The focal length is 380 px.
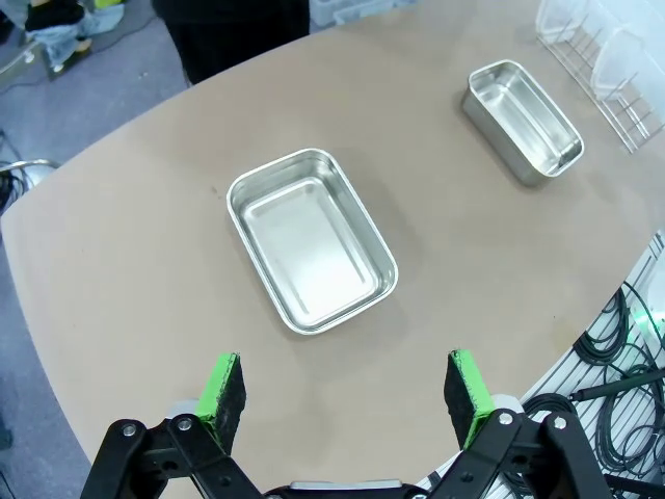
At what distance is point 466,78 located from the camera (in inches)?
20.37

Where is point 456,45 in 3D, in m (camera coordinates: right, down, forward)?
(0.208, -0.348, 0.537)

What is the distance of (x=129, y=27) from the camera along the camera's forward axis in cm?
157.2

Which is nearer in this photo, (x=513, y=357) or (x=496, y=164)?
(x=513, y=357)

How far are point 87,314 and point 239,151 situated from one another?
0.28 metres

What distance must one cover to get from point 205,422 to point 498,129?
49.7 cm

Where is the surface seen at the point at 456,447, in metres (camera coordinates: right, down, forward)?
(0.145, 0.224, 0.383)

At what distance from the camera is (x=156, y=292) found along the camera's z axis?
40.0cm

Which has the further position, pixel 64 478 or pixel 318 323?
pixel 64 478

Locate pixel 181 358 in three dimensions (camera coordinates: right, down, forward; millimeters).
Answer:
(-166, 114, 384)

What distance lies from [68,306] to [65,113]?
1.59 metres

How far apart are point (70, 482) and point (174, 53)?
1941 mm

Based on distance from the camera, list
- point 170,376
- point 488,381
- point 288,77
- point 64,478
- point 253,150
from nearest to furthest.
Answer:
point 170,376 → point 488,381 → point 253,150 → point 288,77 → point 64,478

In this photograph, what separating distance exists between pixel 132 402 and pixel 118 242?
191 mm

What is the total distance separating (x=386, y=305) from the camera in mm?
419

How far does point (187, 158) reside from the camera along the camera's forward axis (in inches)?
17.51

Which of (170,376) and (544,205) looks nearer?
(170,376)

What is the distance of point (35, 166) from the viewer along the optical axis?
132.8cm

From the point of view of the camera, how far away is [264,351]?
0.40 metres

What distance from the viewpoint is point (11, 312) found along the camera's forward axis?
1.15m

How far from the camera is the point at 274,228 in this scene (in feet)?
1.41

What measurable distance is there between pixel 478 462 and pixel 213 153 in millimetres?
452

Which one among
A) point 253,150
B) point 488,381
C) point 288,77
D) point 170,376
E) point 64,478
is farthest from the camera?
point 64,478
